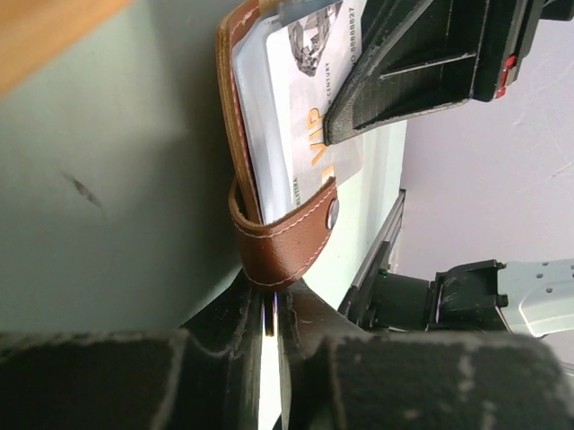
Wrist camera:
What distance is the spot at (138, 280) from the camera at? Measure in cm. About 9.8 centimetres
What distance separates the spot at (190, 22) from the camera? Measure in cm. About 10.2 centimetres
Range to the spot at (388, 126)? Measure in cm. About 45.1 centimetres
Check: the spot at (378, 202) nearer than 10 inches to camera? Nope
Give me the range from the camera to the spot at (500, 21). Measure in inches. About 6.8 inches
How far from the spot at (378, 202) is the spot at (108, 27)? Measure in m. About 0.411 metres
